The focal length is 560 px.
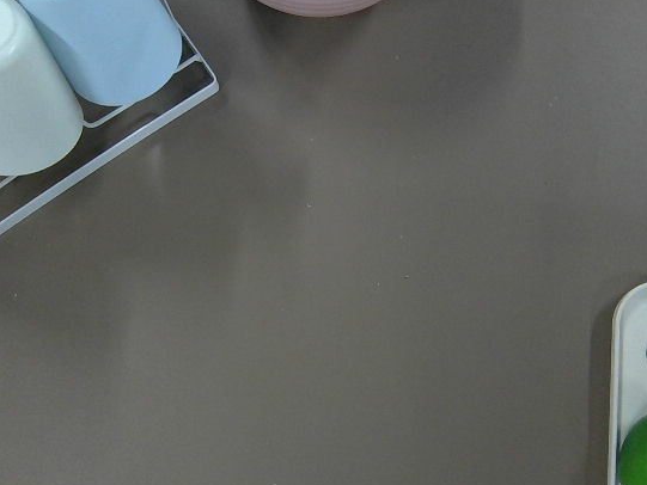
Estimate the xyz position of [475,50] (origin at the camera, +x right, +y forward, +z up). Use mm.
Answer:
(120, 439, 151)

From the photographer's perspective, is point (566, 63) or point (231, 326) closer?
point (231, 326)

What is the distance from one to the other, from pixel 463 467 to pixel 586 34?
0.347 metres

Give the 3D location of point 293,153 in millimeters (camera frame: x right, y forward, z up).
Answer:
(-23, 423, 68)

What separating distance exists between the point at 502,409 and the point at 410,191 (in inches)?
6.71

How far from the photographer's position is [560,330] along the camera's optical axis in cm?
40.4

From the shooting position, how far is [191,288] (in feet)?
1.328

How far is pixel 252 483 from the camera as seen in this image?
1.257 feet

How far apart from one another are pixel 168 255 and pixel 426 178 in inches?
7.90

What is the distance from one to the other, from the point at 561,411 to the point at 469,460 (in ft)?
0.246

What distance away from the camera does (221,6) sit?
442 millimetres

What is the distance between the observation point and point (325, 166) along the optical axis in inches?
16.60

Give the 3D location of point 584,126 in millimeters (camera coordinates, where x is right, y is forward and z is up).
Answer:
(202, 430, 90)

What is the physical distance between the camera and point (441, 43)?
0.440 metres

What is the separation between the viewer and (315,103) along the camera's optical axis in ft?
1.410

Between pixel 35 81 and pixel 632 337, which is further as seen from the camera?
pixel 632 337

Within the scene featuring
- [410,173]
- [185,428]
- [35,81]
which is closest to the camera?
[35,81]

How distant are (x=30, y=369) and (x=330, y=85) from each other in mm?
303

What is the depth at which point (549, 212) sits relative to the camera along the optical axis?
41.8cm

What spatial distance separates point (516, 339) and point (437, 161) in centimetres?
14.4

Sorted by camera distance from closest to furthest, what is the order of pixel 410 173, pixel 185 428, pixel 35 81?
pixel 35 81, pixel 185 428, pixel 410 173

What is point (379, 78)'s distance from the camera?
43.4cm

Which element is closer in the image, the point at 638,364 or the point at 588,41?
the point at 638,364
